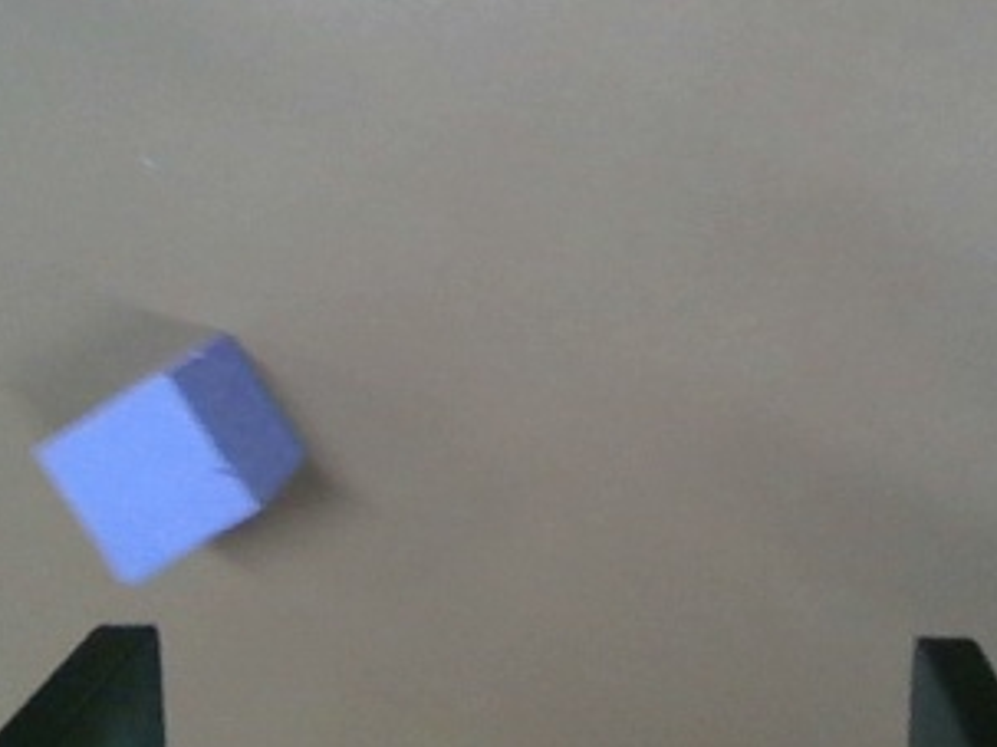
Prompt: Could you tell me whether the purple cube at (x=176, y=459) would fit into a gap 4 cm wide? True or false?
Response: False.

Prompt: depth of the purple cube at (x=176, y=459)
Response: 44.9 cm.

